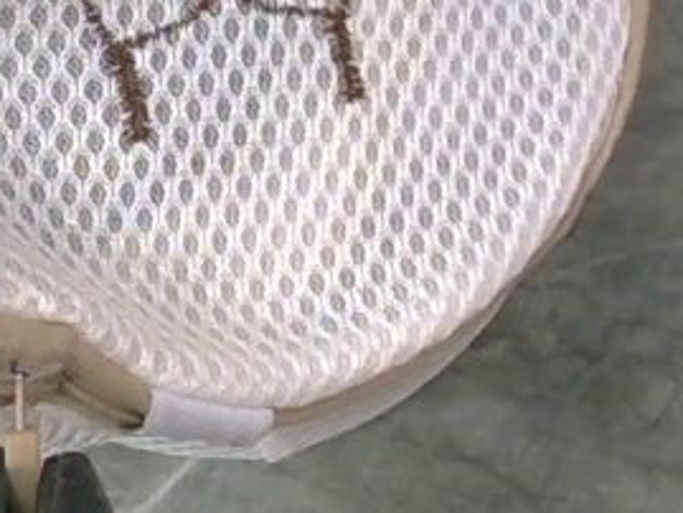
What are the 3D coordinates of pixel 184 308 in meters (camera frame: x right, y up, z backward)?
(-0.025, -0.008, -0.169)

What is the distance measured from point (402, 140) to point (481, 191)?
17mm

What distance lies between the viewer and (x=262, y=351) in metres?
0.174

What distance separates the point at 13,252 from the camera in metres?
0.154

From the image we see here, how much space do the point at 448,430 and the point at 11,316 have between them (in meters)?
0.159

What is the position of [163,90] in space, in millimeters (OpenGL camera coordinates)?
(-29, 27, -176)

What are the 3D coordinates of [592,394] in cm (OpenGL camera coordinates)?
(5.8, -3.4, -28.3)

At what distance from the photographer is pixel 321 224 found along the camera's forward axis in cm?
18.5

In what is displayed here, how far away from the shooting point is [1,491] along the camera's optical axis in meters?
0.118

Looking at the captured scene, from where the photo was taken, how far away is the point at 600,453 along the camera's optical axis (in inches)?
11.05

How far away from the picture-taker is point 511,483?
0.279m

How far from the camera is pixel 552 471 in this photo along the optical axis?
11.01 inches

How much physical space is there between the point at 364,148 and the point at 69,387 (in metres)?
0.069

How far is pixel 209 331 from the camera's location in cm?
17.0

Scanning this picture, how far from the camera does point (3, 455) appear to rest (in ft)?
0.425

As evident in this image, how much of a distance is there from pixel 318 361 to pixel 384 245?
24mm
